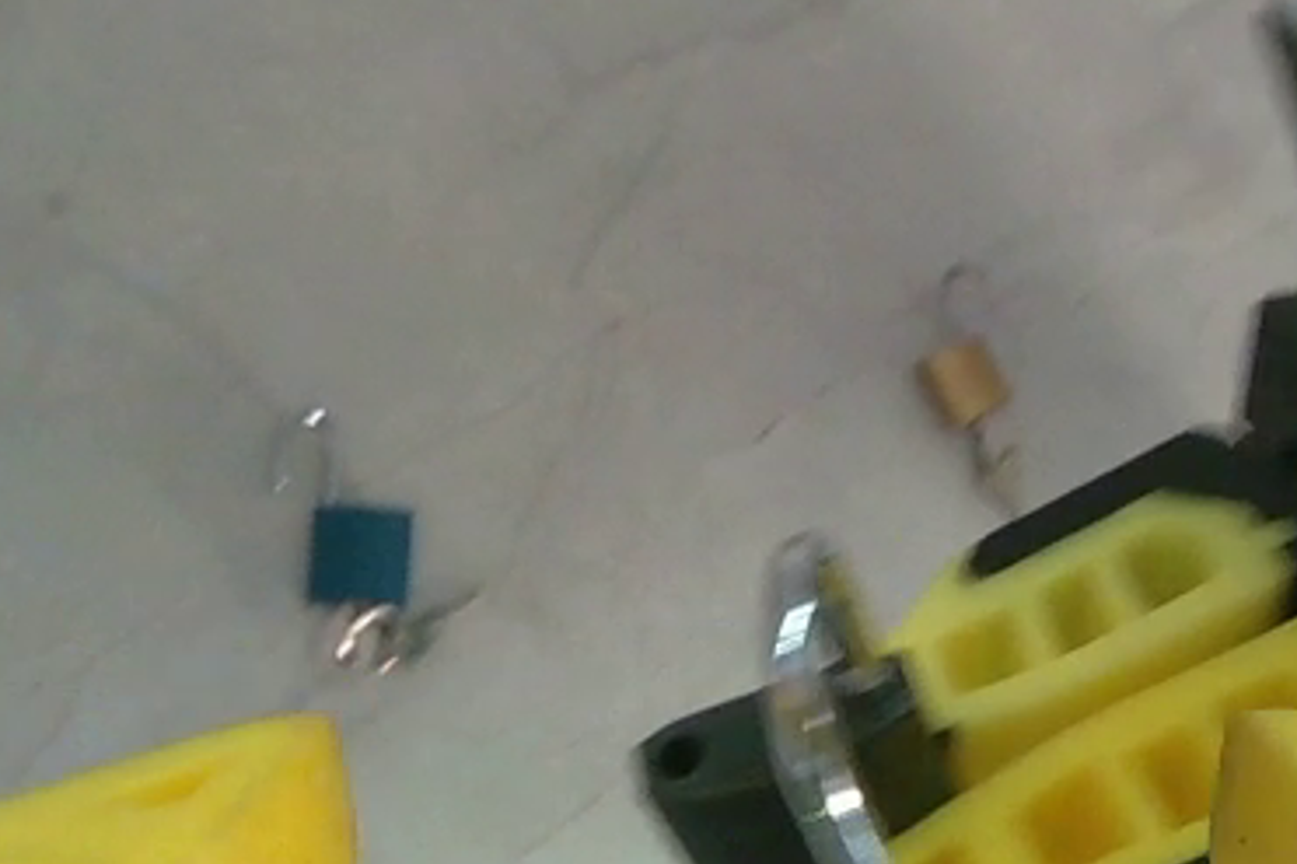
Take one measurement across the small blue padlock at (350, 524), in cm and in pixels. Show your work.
Real size ~ 6.9 cm
Opposite edges: (316, 406), (391, 665)
Apparent size = sqrt((391 - 316)**2 + (665 - 406)**2) = 270 px
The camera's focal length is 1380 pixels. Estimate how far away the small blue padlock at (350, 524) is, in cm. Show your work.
Distance = focal length * real size / apparent size = 1380 * 6.9 / 270 = 35.3 cm
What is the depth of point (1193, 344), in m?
0.497
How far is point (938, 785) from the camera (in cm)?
15.1
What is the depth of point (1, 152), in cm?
35.0
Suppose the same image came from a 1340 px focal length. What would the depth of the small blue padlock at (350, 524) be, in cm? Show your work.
Distance = focal length * real size / apparent size = 1340 * 6.9 / 270 = 34.2 cm
